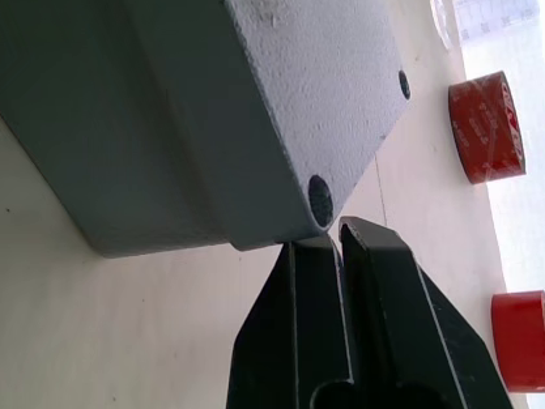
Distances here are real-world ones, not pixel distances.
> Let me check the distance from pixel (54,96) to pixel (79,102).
~0.005 metres
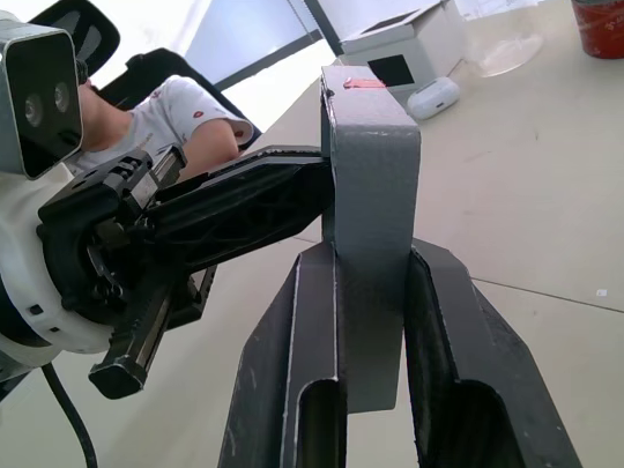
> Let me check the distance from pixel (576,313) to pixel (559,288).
~0.020 metres
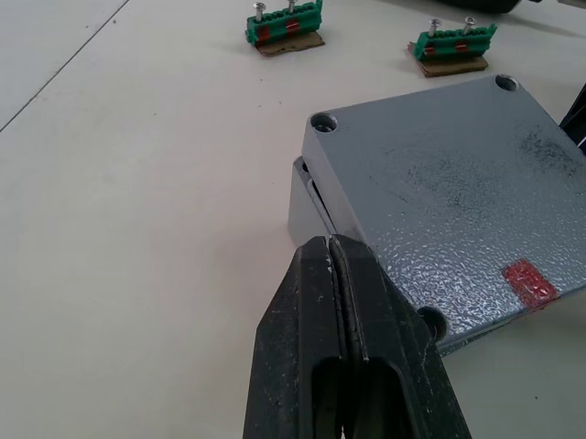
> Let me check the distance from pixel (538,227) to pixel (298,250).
~0.067 metres
